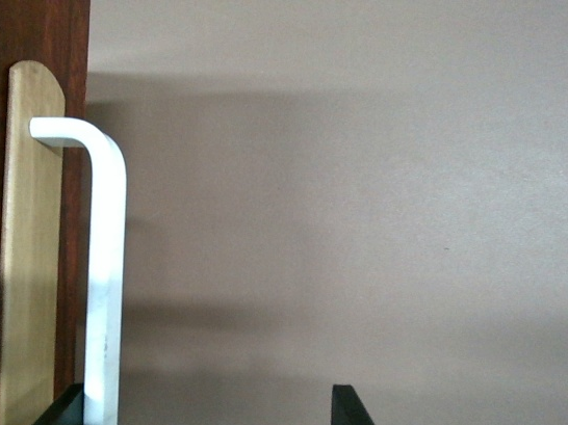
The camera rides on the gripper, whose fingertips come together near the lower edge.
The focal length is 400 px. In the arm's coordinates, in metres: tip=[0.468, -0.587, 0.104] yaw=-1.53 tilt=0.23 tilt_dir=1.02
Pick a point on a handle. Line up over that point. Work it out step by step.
Handle: at (105, 301)
Going straight down, the gripper lands at: (255, 349)
Error right in the picture ~ -0.025 m
Error up in the picture ~ 0.046 m
Picture right, in the arm's axes = (cos(yaw), sin(yaw)) = (cos(-1.53), sin(-1.53)) = (0.041, -0.999)
Picture up, in the arm's axes = (-sin(yaw), cos(yaw)) = (0.999, 0.041)
Move = error right * picture right + error up * picture up = -0.025 * (0.041, -0.999) + 0.046 * (0.999, 0.041) = (0.045, 0.027) m
Target = tip + move = (0.468, -0.587) + (0.045, 0.027) = (0.513, -0.560) m
Distance to move = sqrt(0.045**2 + 0.027**2) = 0.052 m
Lined up to begin with (within 0.02 m)? 0.052 >= 0.02, so no
